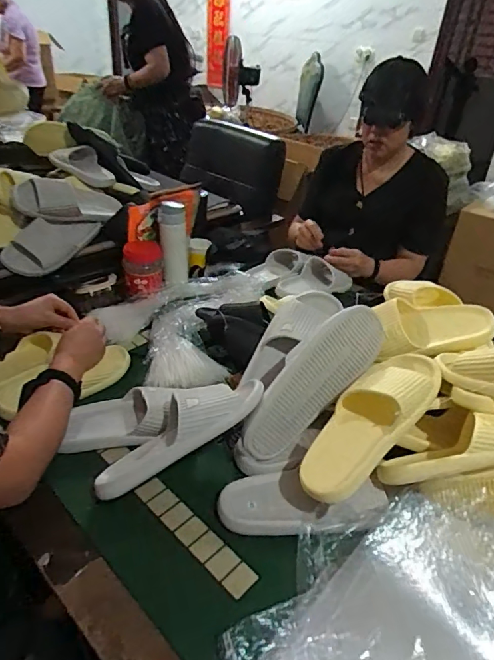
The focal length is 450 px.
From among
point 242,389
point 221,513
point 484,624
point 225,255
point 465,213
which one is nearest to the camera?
point 484,624

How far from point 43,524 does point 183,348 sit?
0.381m

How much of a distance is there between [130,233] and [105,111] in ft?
4.256

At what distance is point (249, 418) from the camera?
0.648m

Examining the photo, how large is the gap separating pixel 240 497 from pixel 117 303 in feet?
1.820

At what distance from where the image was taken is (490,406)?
60.0 centimetres

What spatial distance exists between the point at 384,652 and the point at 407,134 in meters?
1.158

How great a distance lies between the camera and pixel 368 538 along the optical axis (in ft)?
1.852

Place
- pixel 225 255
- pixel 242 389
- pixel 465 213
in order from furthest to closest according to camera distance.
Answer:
pixel 465 213 → pixel 225 255 → pixel 242 389

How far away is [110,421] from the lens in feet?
2.362

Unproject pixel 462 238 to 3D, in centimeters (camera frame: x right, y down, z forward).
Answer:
(101.5, -43.2, 213.7)

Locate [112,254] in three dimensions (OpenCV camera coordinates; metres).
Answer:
(-0.322, -0.180, 1.082)

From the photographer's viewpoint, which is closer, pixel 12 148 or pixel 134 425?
pixel 134 425

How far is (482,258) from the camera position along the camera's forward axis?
6.973 ft

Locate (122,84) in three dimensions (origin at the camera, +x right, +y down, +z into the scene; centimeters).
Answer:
(-53.1, -105.0, 194.0)

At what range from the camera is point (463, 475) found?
59.5 cm

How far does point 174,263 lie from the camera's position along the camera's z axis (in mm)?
1049

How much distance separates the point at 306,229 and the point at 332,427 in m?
0.672

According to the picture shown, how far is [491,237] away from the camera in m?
2.080

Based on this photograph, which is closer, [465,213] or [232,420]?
[232,420]

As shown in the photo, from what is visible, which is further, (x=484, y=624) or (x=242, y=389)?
(x=242, y=389)

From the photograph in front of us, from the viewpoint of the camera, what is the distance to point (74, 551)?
567 millimetres

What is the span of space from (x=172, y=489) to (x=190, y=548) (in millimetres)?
90
